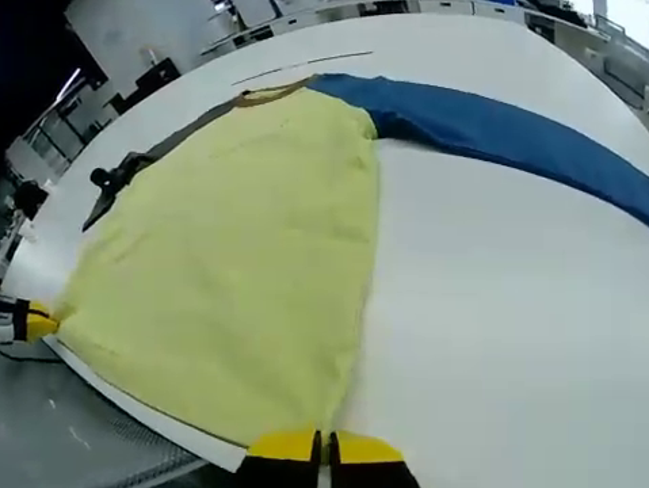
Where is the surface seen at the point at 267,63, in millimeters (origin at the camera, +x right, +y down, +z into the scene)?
(-125, -426, 557)

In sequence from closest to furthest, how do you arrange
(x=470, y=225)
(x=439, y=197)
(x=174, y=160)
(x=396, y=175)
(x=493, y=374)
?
(x=493, y=374)
(x=470, y=225)
(x=439, y=197)
(x=396, y=175)
(x=174, y=160)

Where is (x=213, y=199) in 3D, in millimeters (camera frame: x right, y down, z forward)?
(-98, -42, 240)

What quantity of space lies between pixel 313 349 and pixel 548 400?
0.12 meters

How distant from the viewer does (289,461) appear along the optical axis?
0.231 ft

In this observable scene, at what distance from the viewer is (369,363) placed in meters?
0.13

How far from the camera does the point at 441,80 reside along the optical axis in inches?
11.52

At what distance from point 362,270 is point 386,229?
1.32 inches

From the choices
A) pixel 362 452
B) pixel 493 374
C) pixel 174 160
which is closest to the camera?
pixel 362 452

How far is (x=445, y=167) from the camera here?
196 millimetres

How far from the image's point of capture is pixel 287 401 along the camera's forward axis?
118 millimetres

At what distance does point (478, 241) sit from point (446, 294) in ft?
0.14

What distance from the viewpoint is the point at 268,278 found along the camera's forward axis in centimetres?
16.4

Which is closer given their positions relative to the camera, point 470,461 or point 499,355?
point 470,461

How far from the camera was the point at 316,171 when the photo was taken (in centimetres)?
22.1

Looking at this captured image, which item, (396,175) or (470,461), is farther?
(396,175)

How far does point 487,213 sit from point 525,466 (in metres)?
0.15

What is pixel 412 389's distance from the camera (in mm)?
115

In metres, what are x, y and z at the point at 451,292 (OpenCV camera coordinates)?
(0.067, 0.023, 0.139)

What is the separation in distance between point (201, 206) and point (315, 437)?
21.4 cm

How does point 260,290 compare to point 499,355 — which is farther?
point 260,290

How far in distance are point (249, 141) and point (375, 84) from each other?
0.17 meters

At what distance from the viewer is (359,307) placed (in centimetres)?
14.6
